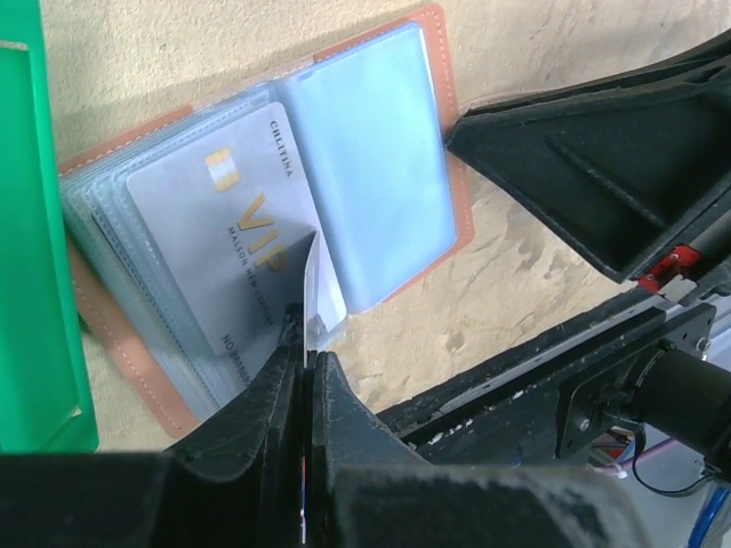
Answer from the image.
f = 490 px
Checking: how far is the surface at (484,169) from the silver VIP card at (225,234)?
(A) 0.104 m (B) 0.073 m
-> (A) 0.104 m
How far away from the viewer does the surface at (472,161) sit?
(A) 0.194 m (B) 0.114 m
-> (A) 0.194 m
Could you work out the distance between the surface at (556,57) and the surface at (361,246)?
(A) 0.304 m (B) 0.205 m (C) 0.452 m (D) 0.138 m
-> (D) 0.138 m
How far away does the silver VIP card at (225,234) sit from the point where this was shot?
(A) 0.145 m (B) 0.100 m
-> (A) 0.145 m
